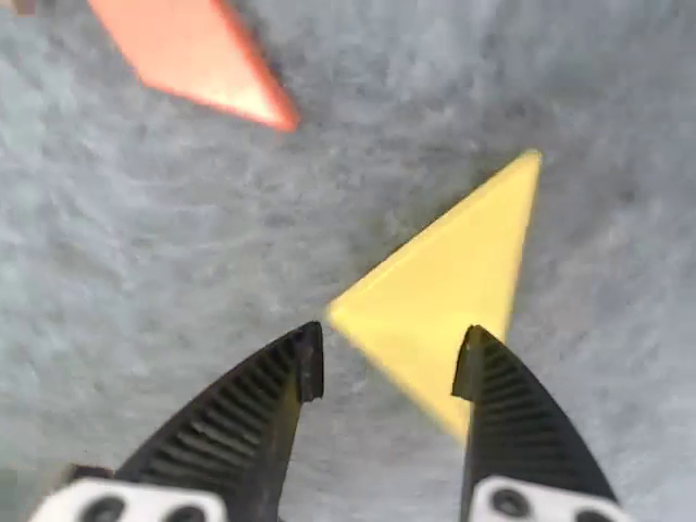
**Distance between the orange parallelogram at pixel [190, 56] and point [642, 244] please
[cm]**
13.0 cm.

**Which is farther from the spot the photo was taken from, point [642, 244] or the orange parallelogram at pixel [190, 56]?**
Point [642, 244].

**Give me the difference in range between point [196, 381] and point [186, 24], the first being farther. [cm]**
4.7 cm.

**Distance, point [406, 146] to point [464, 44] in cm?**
2.7 cm.

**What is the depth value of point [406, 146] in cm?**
12.9 cm.

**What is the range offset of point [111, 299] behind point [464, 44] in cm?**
2.9 cm.

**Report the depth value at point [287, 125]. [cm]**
12.3 cm.

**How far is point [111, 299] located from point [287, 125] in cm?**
7.6 cm.

